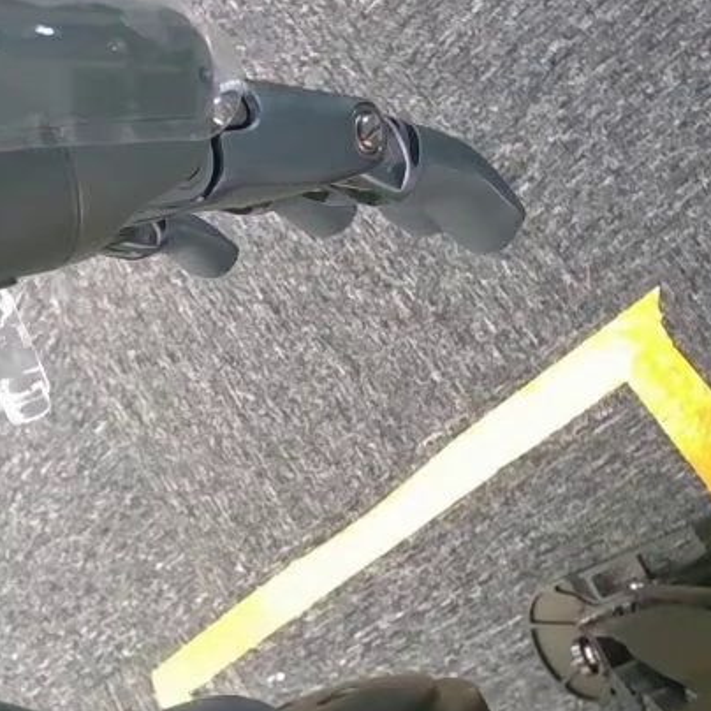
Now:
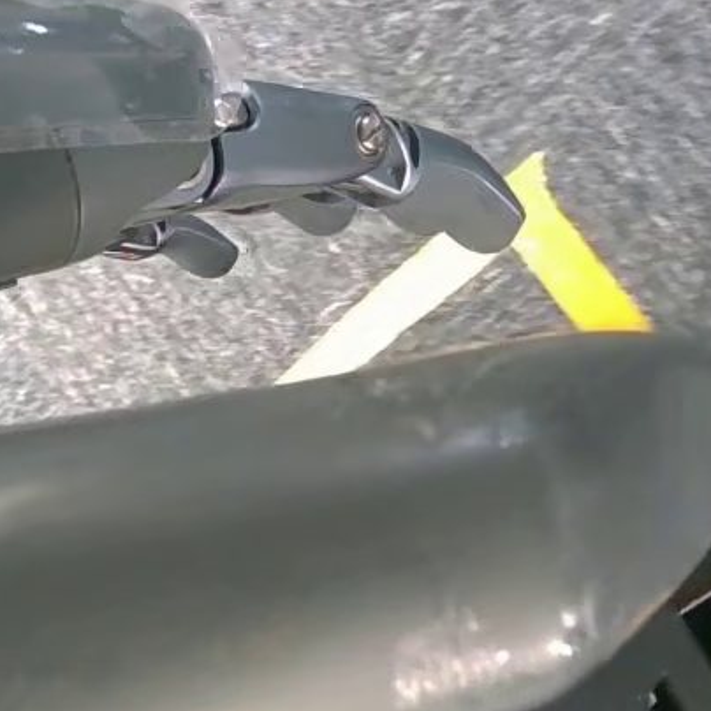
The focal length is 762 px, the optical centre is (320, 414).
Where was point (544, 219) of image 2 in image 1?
[663, 358]
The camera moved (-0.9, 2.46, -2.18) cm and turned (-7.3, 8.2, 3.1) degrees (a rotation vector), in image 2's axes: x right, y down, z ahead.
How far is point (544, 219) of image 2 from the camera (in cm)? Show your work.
Same point in image 1: (663, 358)
Lens distortion: small
Without the rotation = (663, 358) rotated by (7.3, -8.2, -3.1) degrees = (538, 249)
Parallax in y = 249 - 219 = 30 px
Pixels from centre = 249 - 414 = -165 px
Depth = (focal length * move down - pixels from centre * move ahead) / parallax = (762 * 2.46 - (-165) * (-2.18)) / 30 = (1874.52 - 359.7) / 30 = 1514.82 / 30 = 50.5 cm
